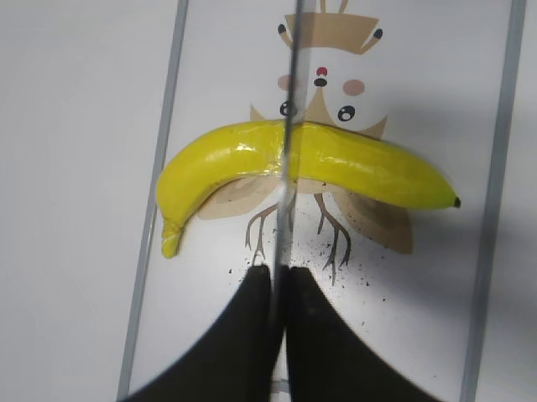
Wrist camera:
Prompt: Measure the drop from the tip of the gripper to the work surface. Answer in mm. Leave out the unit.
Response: 147

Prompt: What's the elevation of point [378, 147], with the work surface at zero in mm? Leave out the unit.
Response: 28

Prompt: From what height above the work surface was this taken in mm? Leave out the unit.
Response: 265

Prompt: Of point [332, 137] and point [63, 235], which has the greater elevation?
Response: point [332, 137]

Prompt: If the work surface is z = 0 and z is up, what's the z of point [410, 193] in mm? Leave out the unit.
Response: 29

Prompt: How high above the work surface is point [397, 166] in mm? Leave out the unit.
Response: 30

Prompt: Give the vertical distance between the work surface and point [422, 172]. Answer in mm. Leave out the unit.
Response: 28

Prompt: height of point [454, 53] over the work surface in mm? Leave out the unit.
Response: 0

